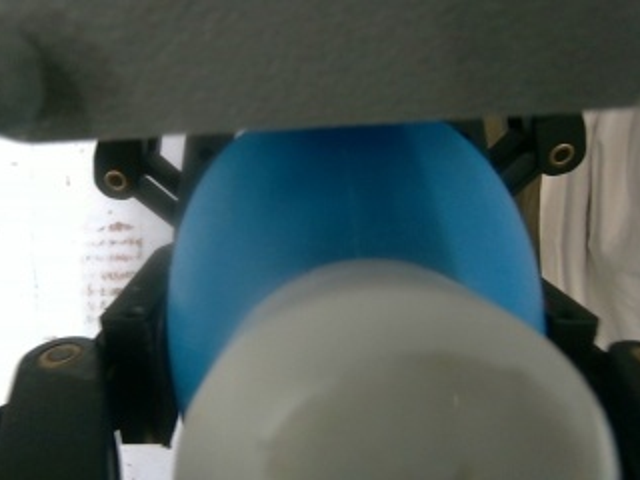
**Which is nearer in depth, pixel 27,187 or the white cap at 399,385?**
It's the white cap at 399,385.

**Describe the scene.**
A close-up view shows a smooth, rounded blue object with a whitish round part in front, between black gripper parts. A dark grey surface covers the top of the view. Behind are a white surface with faint brownish marks on the left and pale folded fabric on the right.

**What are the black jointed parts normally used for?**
They are normally used for gripping and holding objects.

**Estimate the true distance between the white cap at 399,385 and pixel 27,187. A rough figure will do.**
roughly 319 millimeters

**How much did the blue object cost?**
Can't tell from the photo.

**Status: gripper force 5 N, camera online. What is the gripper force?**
The gripper force is 5 N.

